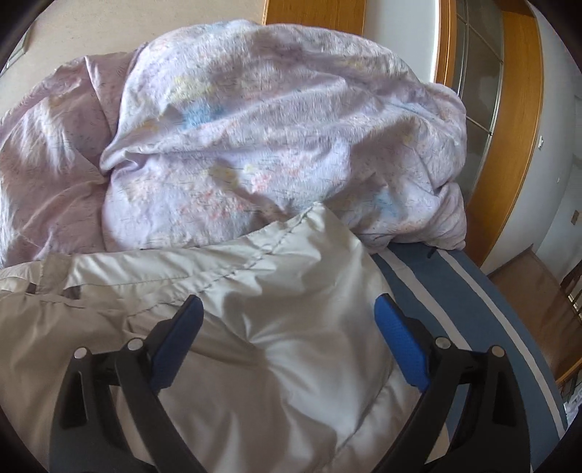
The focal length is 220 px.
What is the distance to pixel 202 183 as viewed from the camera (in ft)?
0.615

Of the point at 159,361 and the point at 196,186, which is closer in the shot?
the point at 159,361

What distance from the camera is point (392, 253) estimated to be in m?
0.323

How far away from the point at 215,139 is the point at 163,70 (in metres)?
0.103

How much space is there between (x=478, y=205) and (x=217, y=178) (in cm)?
144.9

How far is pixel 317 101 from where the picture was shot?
192 mm

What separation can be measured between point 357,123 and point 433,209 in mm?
164

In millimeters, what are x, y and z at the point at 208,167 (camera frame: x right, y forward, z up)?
(-76, 192, 65)

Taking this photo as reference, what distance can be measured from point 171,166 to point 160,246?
0.255 feet

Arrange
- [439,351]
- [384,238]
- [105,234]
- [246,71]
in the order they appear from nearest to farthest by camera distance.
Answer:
[439,351]
[246,71]
[105,234]
[384,238]

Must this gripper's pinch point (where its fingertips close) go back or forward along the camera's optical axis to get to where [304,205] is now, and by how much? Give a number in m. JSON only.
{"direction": "forward", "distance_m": 0.085}

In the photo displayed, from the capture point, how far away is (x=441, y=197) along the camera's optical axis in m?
0.273

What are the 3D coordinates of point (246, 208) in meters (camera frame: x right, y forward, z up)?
(-0.040, 0.198, 0.026)

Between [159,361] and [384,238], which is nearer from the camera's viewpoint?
[159,361]

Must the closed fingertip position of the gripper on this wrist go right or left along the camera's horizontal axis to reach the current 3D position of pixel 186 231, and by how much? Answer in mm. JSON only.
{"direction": "left", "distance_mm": 95}

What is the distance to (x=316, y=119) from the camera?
0.635 ft

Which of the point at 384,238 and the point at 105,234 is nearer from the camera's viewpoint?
the point at 105,234

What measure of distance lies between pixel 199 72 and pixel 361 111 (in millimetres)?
173

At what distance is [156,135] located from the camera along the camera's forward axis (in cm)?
17.8

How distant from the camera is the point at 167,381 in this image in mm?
61

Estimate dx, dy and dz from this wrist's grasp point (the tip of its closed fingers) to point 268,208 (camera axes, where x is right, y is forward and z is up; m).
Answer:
(-0.021, 0.081, 0.064)

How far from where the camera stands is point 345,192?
0.220m

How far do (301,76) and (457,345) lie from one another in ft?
1.154

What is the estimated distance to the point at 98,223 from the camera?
0.186 meters

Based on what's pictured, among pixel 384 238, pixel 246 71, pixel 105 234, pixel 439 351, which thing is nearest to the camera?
pixel 439 351

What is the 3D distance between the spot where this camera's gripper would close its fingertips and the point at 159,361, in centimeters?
8.4

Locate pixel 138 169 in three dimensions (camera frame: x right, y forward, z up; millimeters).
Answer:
(-162, 190, 73)
